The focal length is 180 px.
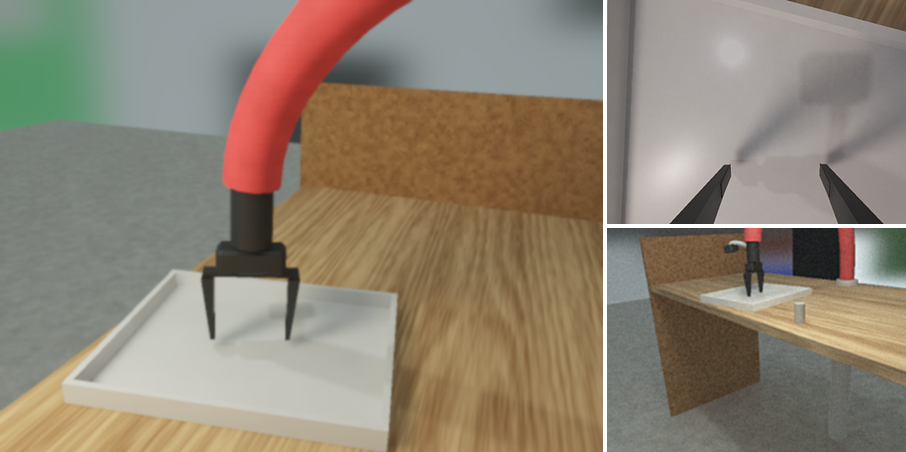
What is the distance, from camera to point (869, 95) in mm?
143

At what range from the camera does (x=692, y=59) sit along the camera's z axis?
153 millimetres

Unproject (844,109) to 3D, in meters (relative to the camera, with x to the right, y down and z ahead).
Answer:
(0.075, -0.002, 0.148)

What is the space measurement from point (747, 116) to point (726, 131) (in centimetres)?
2.3

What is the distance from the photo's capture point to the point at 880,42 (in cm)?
12.7

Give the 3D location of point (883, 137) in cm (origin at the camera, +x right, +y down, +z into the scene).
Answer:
(11.2, 2.3, 15.0)

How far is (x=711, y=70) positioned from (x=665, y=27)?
0.153 feet

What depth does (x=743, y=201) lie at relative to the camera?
0.595ft

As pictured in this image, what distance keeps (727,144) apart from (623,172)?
106mm

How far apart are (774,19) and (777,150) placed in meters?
0.11

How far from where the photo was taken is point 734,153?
17.0 centimetres

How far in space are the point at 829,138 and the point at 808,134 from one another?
0.02 meters

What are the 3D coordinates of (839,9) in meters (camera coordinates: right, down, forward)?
(0.063, -0.079, 0.134)

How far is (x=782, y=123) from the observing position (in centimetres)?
15.8

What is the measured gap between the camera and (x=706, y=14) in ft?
0.47

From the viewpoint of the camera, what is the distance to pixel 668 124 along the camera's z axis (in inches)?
6.69

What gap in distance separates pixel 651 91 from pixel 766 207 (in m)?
0.15

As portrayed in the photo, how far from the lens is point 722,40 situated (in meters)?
0.15
